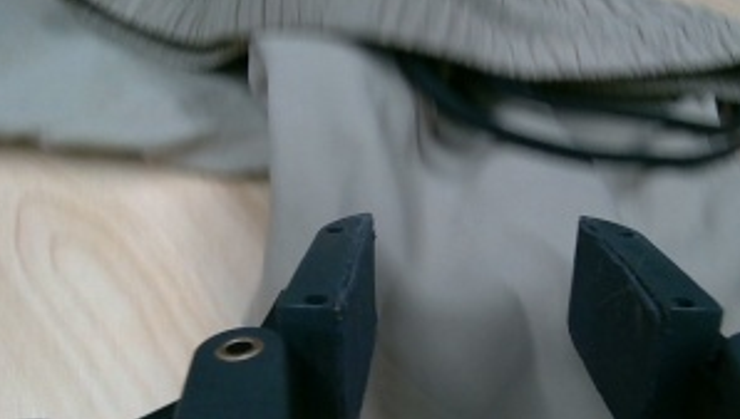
Find which of the cloth located at (x=465, y=269) and the drawstring located at (x=599, y=132) lies farther from the camera. Reply in plain English.
It's the drawstring.

Depth of the surface at (x=721, y=316) from the viewer in millimeters? No need to be exact. Reply in plain English.
Depth: 66 millimeters.

how far behind the surface at (x=530, y=333), depth-wise, is the surface at (x=269, y=88) in millimeters? No need to be exact. Reply in plain English.
I'd say 45 millimeters.

How far does the camera sit from the surface at (x=234, y=120) in millimeters? No need to be exact. Reply in plain English.
It's about 206 millimeters away.

does the surface at (x=249, y=172) sit closer to the lens than the surface at (x=217, y=293) does
no

Between the drawstring located at (x=599, y=132) and the cloth located at (x=465, y=269), how far is it in millimeters? No need to be exact. Reply in plain English.
Estimated: 92 millimeters.

Estimate the camera's range to the surface at (x=624, y=303). In millimeters, please. No need to be exact. Reply in plain English.
79 millimeters, roughly.

